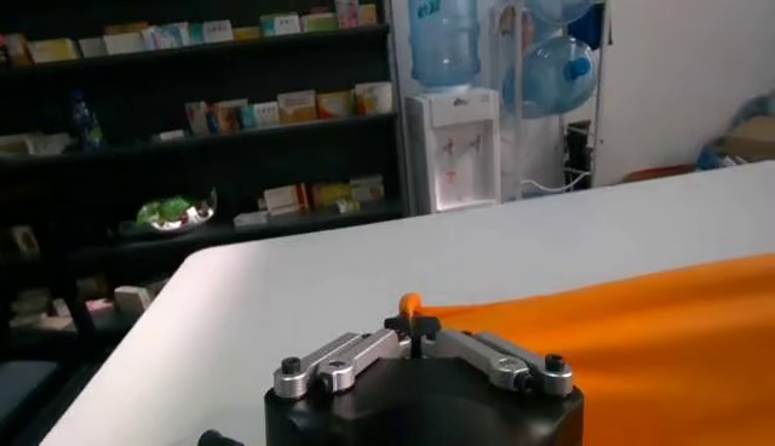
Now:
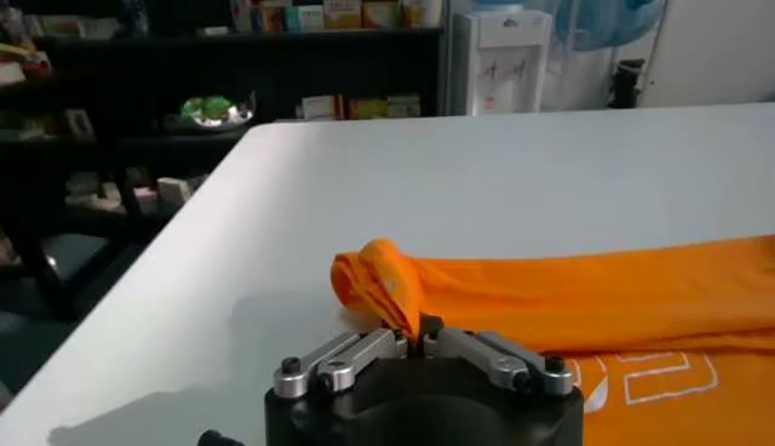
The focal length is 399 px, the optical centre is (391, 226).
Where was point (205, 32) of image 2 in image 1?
[160, 137]
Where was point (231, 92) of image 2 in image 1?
[190, 192]
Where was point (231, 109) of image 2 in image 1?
[190, 210]
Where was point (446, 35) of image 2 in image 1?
[400, 119]
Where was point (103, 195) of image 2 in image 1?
[54, 313]
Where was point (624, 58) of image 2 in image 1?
[571, 121]
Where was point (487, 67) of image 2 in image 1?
[444, 144]
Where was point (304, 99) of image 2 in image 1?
[266, 192]
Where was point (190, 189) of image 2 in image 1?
[151, 297]
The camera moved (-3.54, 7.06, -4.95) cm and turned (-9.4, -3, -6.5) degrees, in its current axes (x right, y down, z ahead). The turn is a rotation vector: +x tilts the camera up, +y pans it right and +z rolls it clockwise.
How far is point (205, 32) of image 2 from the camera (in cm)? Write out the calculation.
Match in image 1: (160, 137)
Lens distortion: small
With the camera's turn undone = (160, 137) rotated by (9.4, 3, 6.5) degrees = (190, 43)
Disparity in x = 190 − 205 = -15 px
Pixels from centre = 190 − 391 = -201 px
Depth = (focal length × move right − pixels from centre × move ahead) / disparity = (399 × (-3.54) − (-201) × (-4.95)) / (-15) = (-1412.46 − 994.95) / (-15) = -2407.41 / (-15) = 160.5 cm
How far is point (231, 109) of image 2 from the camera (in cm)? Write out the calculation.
Match in image 1: (190, 210)
Lens distortion: small
With the camera's turn undone = (190, 210) rotated by (9.4, 3, 6.5) degrees = (218, 123)
Disparity in y = 123 − 109 = 14 px
Pixels from centre = 123 − 226 = -103 px
Depth = (focal length × move down − pixels from centre × move ahead) / disparity = (399 × 7.06 − (-103) × (-4.95)) / 14 = (2816.94 − 509.85) / 14 = 2307.09 / 14 = 164.8 cm
